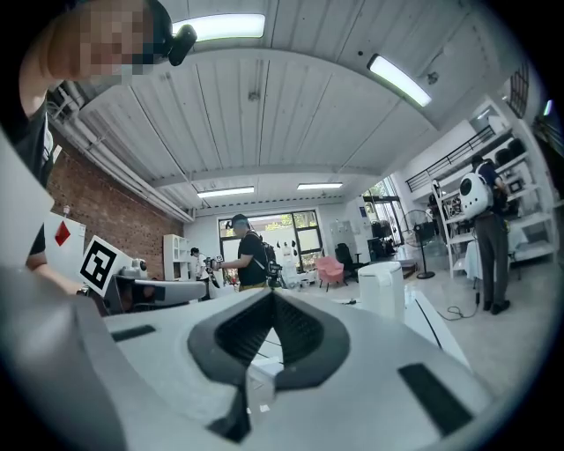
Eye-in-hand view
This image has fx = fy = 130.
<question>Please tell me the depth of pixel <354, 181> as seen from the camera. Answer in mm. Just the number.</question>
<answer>3701</answer>
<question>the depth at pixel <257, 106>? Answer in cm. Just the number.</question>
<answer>132.9</answer>
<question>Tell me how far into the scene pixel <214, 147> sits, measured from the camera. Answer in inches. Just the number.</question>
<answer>73.0</answer>
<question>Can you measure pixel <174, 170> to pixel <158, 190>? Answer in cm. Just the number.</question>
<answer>92.0</answer>
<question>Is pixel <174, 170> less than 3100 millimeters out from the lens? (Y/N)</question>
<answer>Y</answer>
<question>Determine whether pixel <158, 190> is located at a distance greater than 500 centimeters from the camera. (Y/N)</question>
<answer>N</answer>
